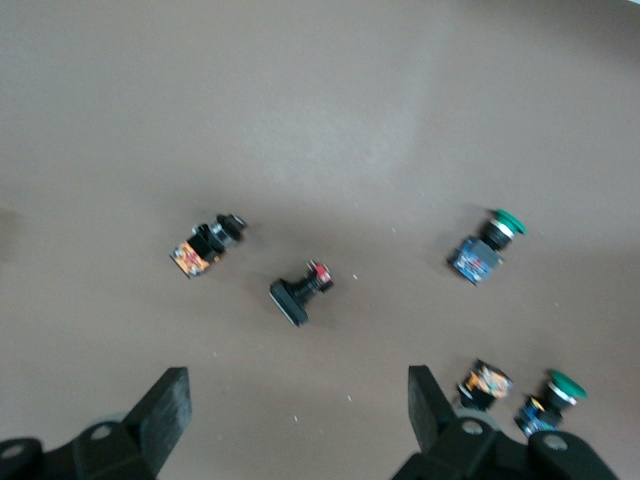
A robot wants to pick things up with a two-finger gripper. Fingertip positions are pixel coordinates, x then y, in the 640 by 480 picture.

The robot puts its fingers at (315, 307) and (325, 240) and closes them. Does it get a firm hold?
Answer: No

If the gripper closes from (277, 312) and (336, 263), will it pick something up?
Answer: Yes

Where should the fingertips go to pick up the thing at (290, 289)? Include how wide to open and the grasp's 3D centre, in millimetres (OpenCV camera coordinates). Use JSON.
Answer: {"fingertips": [[266, 300], [340, 276]], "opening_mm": 86, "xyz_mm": [-21, 51, 422]}

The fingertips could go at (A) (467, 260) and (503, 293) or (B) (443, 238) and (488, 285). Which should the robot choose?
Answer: B

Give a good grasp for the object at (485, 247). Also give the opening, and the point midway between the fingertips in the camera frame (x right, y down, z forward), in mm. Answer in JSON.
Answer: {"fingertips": [[450, 232], [491, 281]], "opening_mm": 73, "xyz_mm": [160, 17, 418]}

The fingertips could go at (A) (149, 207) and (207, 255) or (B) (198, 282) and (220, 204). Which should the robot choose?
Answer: B

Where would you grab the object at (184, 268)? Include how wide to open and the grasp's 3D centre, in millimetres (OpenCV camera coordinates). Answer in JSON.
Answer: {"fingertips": [[192, 219], [230, 261]], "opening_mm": 60, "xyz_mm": [-119, -1, 414]}

